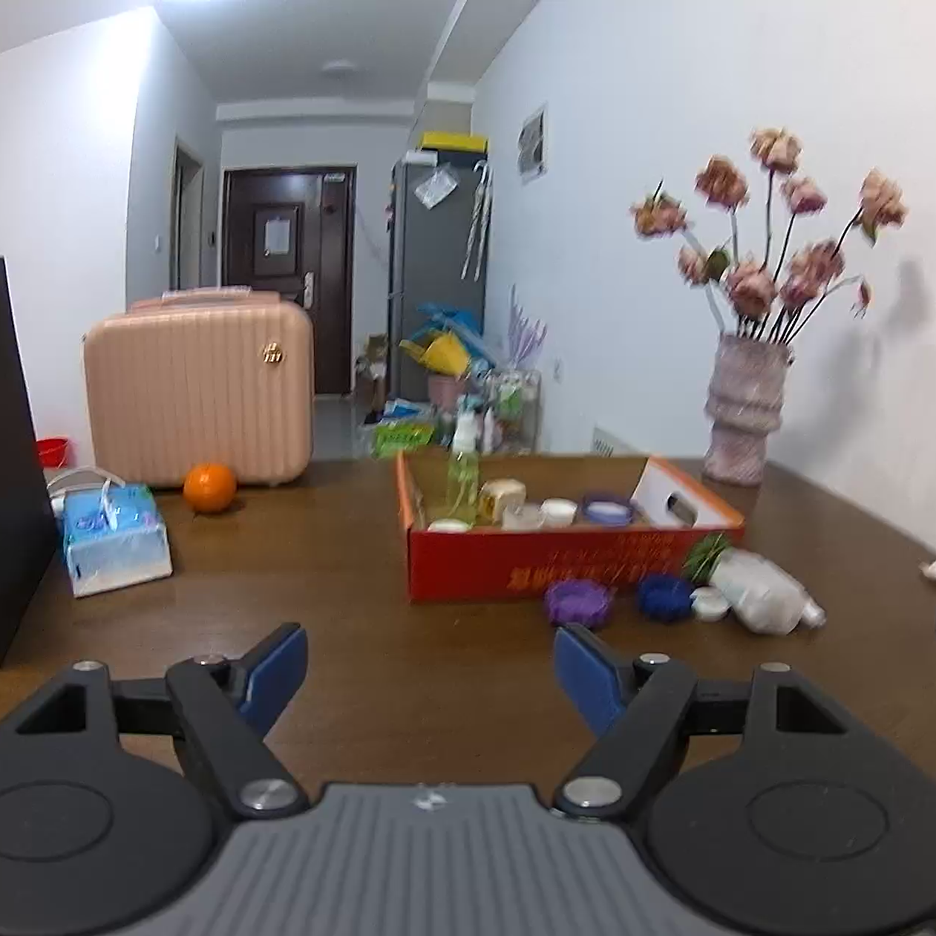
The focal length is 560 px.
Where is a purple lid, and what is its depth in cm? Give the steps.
Location: (577, 602)
Edges: (543, 600), (612, 606)
Size in pixels = √((612 − 543)² + (606 − 600)²) = 69 px
Real size ≈ 5.8 cm
Depth = focal length × real size / size in pixels = 560 × 5.8 / 69 = 47.1 cm
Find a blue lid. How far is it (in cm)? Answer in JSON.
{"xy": [664, 596], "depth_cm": 45.3}
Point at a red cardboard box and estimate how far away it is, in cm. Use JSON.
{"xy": [473, 576], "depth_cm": 46.5}
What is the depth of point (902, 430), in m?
0.647
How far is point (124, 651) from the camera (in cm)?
37.6
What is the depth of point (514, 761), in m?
0.307
